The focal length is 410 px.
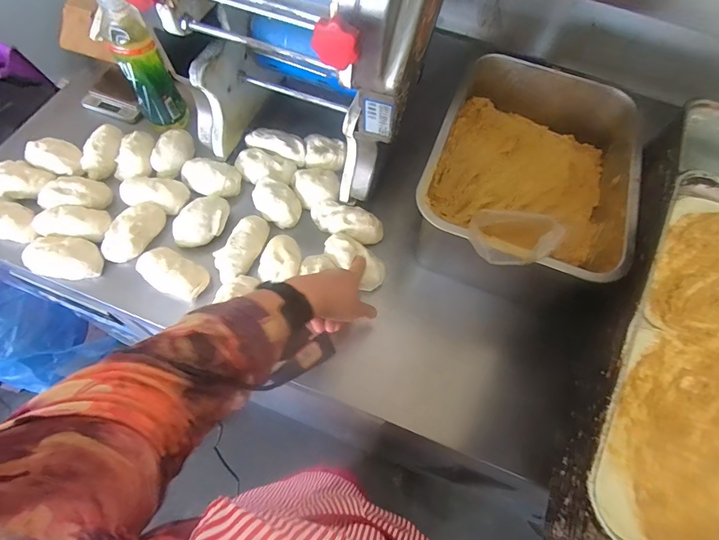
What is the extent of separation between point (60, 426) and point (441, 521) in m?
1.193

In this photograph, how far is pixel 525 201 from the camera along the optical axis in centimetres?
60.0

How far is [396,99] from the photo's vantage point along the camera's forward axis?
0.437 meters

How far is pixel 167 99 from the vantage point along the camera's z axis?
0.671m

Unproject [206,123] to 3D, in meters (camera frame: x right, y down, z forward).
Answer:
(-0.233, -0.224, 0.621)

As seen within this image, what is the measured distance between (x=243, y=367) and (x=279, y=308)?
0.071 meters

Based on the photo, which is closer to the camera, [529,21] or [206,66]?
[206,66]

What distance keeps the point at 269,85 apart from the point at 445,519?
1.187 meters

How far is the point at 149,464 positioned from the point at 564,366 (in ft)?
1.562

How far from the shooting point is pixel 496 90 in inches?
26.17

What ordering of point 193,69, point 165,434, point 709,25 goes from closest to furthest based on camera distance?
point 165,434
point 193,69
point 709,25

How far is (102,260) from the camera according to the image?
0.584 meters

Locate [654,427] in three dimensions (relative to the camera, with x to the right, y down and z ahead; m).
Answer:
(0.251, 0.134, 0.346)

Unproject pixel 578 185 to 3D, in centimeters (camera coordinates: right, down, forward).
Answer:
(32.8, -12.6, 60.7)

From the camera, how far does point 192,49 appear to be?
1.715 ft

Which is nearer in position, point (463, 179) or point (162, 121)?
point (463, 179)

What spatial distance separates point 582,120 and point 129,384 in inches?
29.21

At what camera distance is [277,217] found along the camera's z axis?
24.35 inches

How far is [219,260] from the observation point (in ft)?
1.891

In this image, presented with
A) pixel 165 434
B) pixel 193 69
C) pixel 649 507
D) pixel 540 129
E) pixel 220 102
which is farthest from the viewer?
pixel 540 129

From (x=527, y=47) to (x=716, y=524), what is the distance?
2.824ft

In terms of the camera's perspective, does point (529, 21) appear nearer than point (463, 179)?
No

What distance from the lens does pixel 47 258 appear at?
56.2 cm
